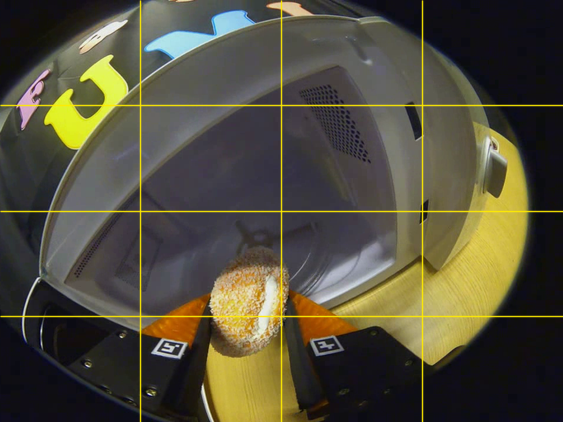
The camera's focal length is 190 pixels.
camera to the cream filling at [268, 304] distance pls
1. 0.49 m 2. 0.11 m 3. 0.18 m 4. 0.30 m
2. 0.11 m
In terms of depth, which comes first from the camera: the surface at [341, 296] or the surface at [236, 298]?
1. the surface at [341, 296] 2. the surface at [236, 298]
2. the surface at [236, 298]
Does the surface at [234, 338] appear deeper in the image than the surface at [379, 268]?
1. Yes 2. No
2. No
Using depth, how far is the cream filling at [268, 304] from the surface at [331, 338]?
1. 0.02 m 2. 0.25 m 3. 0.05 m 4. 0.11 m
3. 0.05 m
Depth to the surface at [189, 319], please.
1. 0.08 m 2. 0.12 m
1. 0.08 m
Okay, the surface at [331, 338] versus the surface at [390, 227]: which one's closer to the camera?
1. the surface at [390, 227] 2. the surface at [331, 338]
2. the surface at [331, 338]
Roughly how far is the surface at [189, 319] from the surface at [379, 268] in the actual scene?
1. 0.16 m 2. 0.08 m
1. 0.16 m
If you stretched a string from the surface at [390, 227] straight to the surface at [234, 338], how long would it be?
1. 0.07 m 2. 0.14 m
2. 0.14 m
